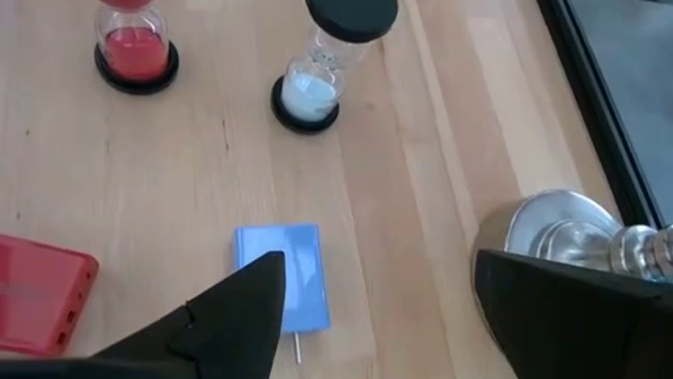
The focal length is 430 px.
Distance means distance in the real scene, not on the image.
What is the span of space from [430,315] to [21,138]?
0.827 ft

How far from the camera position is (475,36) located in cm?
37.6

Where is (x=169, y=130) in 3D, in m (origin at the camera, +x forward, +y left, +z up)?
(0.256, 0.099, 0.035)

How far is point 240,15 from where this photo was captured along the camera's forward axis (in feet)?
0.997

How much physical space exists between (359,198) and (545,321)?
206 millimetres

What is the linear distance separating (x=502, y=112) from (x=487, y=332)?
0.180 m

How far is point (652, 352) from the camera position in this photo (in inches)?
2.06

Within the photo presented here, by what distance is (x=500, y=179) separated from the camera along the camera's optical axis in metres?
0.323

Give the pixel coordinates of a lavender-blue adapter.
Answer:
(293, 268)

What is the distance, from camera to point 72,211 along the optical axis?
0.730 ft

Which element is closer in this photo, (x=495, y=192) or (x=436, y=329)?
(x=436, y=329)

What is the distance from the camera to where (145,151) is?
9.71 inches

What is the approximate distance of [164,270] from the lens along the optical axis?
0.226 meters

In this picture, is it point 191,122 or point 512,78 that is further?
point 512,78

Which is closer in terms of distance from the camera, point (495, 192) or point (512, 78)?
point (495, 192)

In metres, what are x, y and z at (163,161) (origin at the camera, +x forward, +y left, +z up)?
(0.247, 0.100, 0.016)

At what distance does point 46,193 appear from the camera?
0.222 meters

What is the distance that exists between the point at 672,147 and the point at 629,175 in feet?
6.501
